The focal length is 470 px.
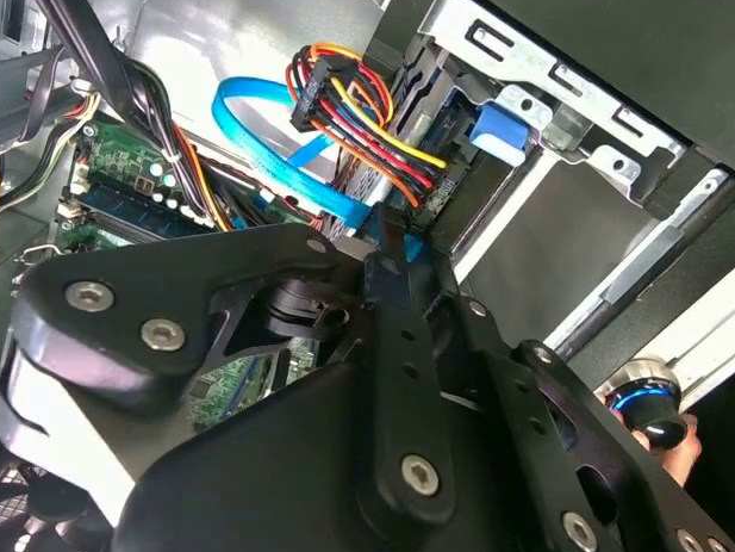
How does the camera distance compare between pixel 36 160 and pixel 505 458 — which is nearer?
pixel 505 458

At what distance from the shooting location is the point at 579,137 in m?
0.145

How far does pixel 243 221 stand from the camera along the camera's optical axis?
0.870 feet

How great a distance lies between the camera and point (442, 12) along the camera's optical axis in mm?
113

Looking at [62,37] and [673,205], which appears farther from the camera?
[62,37]

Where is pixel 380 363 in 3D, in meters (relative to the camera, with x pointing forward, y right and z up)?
(0.080, 0.002, -0.015)

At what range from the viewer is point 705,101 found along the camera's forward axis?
119 millimetres

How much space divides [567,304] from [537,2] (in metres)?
0.122

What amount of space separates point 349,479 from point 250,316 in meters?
0.049

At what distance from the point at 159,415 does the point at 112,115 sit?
0.280m

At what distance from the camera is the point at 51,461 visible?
0.228ft

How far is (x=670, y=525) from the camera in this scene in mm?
80

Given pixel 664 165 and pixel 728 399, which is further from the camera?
pixel 728 399

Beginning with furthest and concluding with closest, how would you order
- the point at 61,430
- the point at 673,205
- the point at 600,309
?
the point at 600,309 → the point at 673,205 → the point at 61,430

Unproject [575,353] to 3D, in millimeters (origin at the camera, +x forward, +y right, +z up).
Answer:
(167, 74, -28)

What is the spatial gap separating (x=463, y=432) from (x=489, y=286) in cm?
19.8

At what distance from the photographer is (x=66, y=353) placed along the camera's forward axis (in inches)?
2.46

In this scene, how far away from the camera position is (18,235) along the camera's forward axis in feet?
1.012

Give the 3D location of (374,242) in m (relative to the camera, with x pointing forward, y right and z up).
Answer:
(0.133, 0.002, 0.009)

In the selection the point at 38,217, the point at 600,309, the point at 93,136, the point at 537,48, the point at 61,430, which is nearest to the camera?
the point at 61,430

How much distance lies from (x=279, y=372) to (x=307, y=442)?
265 mm

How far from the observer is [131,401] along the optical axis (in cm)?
6.4

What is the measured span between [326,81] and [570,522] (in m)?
0.125
